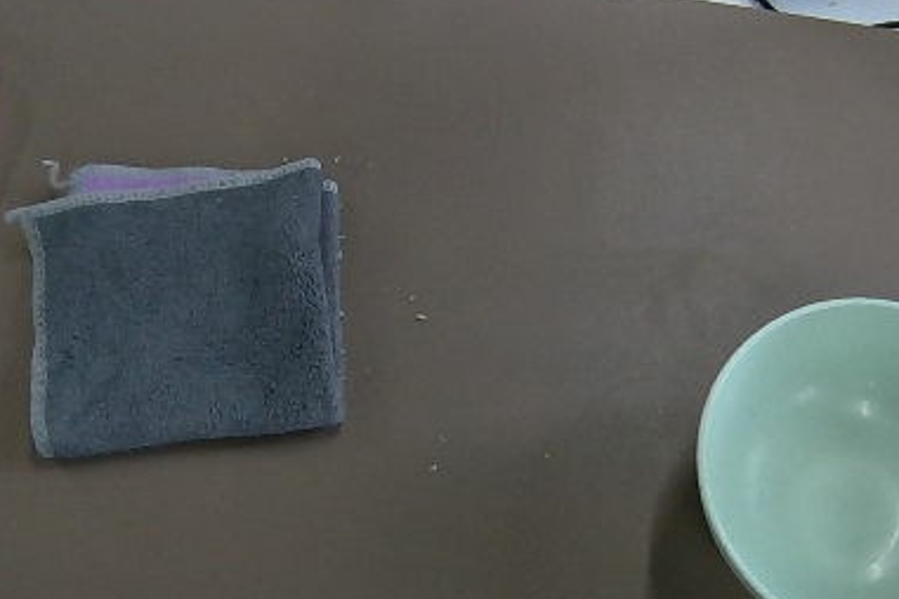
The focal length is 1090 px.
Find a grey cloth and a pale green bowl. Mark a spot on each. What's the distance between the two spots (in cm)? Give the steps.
Grey cloth: at (185, 286), depth ≈ 46.1 cm
Pale green bowl: at (878, 458), depth ≈ 44.2 cm
Difference in the image plane ≈ 29.6 cm
Depth difference = 46.1 - 44.2 = 1.9 cm
Straight-line distance = √(difference in the image plane² + depth difference²) = √(29.6² + 1.9²) = 29.7 cm
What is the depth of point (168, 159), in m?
0.492
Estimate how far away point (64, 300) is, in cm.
45.6
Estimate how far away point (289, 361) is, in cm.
44.7
